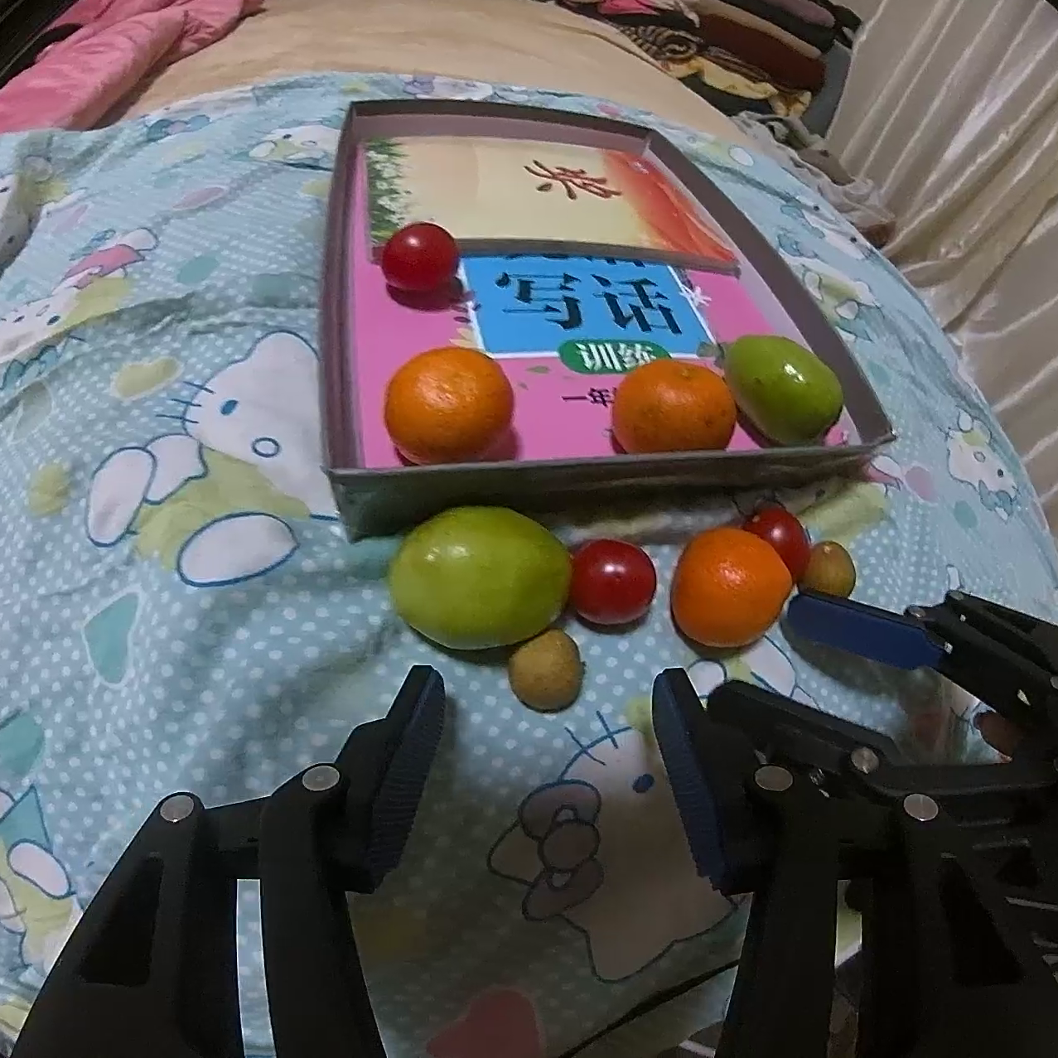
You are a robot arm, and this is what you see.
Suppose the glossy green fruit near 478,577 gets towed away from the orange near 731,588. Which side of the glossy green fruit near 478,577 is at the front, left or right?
left
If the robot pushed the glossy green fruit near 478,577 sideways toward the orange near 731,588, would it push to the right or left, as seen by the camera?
right
